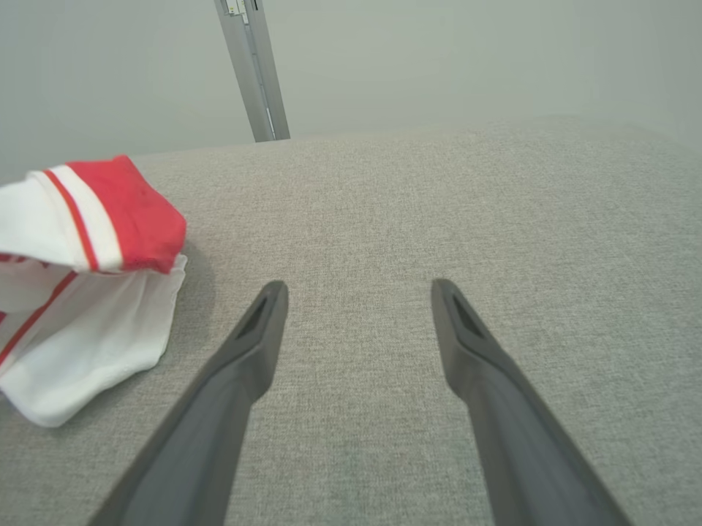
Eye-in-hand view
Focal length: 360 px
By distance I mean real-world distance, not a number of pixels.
Input: What's the straight distance from the point at (14, 428) over to the point at (697, 68)?
Output: 948 mm
Input: Please compute the straight-line distance between the point at (593, 186) and the point at (18, 88).
Output: 891 mm
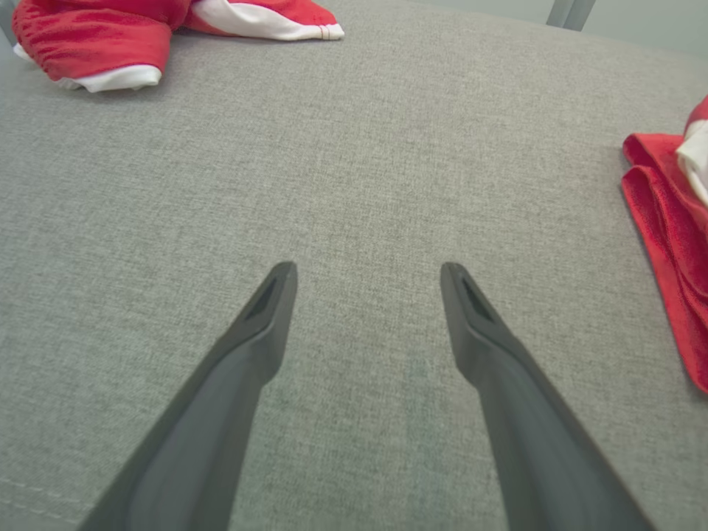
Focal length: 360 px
Input: What's the straight distance from the garment seen at (691, 296) over to the point at (371, 451)?
Output: 135 mm
Input: Please compute the straight-line distance between the point at (644, 55) and the point at (400, 158).
Output: 275 mm
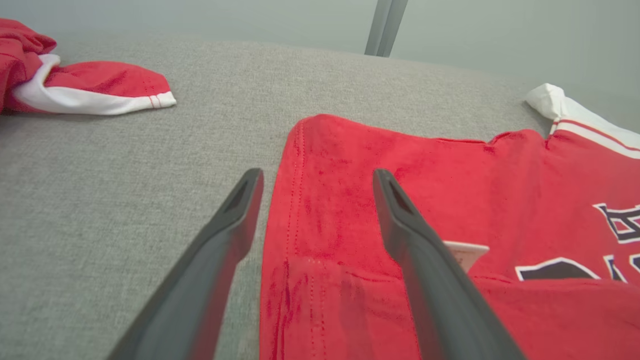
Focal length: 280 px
Input: What's the straight distance from the point at (8, 219) over to the garment seen at (455, 206)?
Output: 247 mm
Input: Please compute the straight-line distance between the point at (306, 261) and the point at (486, 284).
Output: 86 mm
